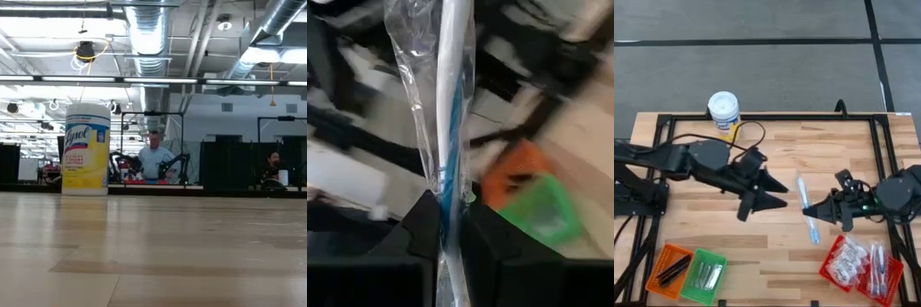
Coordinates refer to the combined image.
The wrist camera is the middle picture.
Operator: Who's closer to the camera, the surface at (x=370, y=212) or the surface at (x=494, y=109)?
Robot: the surface at (x=494, y=109)
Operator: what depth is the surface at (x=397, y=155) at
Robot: 63.8 cm
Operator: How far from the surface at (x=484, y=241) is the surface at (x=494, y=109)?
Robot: 96.1 cm
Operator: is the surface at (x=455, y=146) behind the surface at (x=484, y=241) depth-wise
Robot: yes
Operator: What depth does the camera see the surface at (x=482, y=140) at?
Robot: 69.2 cm
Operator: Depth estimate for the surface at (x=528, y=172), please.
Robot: 62.3 cm
